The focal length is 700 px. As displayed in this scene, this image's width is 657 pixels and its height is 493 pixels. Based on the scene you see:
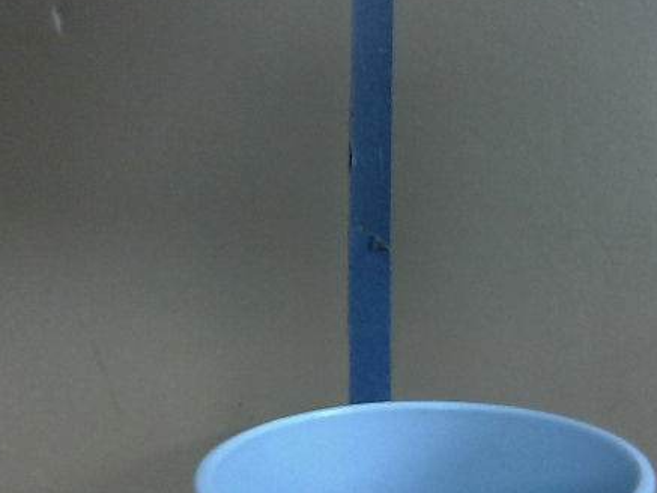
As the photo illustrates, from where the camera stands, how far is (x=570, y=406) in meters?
0.169

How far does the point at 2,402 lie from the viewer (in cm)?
16.4

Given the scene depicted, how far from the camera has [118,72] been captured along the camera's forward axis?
17.0 centimetres

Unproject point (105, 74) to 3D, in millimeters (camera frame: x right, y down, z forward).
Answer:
(-53, -41, 170)

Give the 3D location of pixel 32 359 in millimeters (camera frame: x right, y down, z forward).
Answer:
(-69, 26, 165)

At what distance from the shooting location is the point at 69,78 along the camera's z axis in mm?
169

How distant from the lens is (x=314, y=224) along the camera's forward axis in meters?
0.170

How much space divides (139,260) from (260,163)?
0.037 m

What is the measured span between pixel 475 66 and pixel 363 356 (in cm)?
7.7

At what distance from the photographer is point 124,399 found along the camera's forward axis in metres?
0.165

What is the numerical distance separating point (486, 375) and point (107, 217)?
98 millimetres

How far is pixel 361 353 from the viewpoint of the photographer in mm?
168

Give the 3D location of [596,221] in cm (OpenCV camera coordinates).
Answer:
(6.7, -0.6, 17.3)

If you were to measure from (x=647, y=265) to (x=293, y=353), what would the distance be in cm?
9.1

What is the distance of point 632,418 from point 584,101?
0.081m

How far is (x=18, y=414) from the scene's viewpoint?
0.537 ft

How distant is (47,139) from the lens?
0.552ft

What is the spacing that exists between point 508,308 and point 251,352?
2.51 inches
